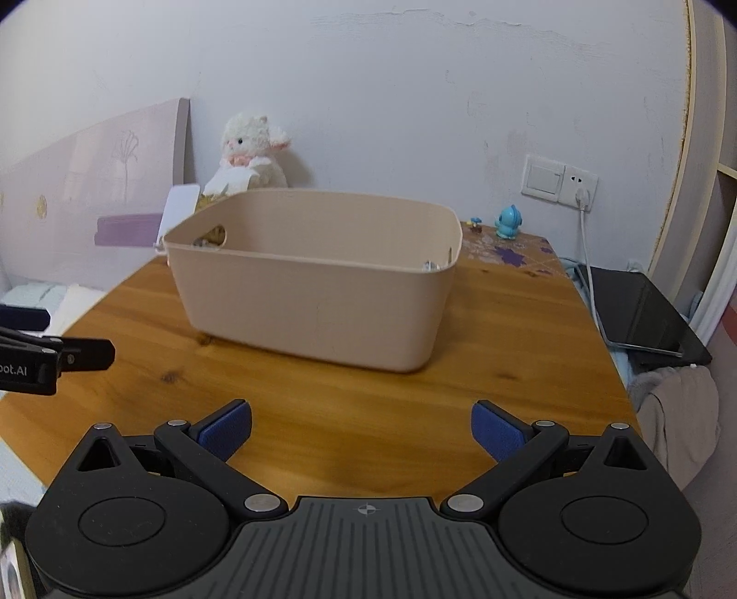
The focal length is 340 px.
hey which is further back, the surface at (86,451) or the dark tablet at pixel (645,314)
dark tablet at pixel (645,314)
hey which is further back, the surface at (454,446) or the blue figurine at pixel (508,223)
blue figurine at pixel (508,223)
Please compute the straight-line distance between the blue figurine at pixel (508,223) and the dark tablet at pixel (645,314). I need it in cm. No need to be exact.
34
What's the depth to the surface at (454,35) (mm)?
477
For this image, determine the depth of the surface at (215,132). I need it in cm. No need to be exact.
68
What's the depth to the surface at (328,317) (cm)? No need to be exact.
29
